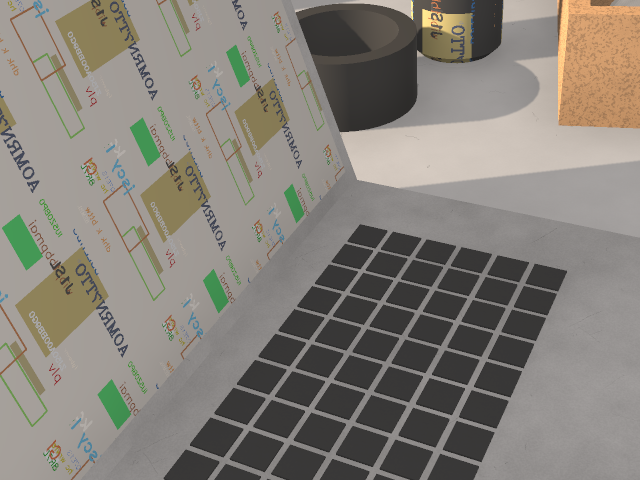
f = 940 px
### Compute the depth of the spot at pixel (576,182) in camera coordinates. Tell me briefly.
About 54.5 centimeters.

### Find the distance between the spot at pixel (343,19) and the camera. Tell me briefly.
Somewhere near 65.8 centimeters.

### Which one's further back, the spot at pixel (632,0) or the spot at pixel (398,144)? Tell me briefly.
The more distant is the spot at pixel (632,0).

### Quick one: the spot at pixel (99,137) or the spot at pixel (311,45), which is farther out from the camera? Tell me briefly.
The spot at pixel (311,45) is more distant.

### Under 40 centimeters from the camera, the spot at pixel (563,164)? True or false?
False

